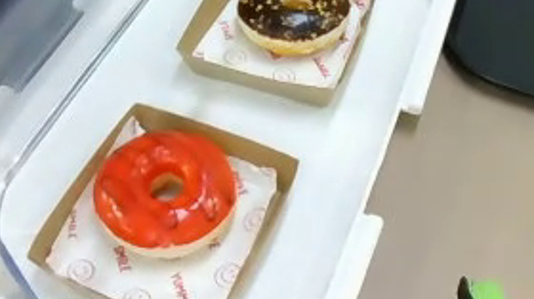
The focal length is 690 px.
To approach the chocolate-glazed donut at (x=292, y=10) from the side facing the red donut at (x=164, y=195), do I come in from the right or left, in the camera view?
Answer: left
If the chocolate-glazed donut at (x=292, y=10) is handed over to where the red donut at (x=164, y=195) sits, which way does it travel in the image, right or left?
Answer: left
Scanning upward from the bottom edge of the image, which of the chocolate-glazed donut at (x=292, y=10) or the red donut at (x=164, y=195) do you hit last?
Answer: the chocolate-glazed donut
